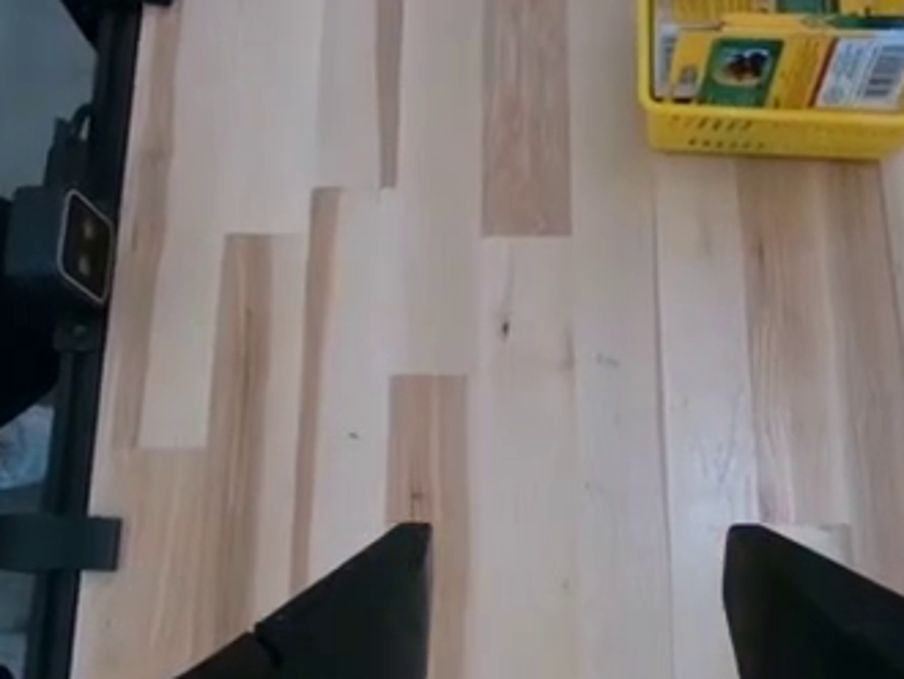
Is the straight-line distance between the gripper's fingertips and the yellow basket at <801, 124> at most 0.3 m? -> no
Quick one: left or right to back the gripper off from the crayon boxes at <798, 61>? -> left
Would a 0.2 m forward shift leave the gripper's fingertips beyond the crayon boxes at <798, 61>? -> no
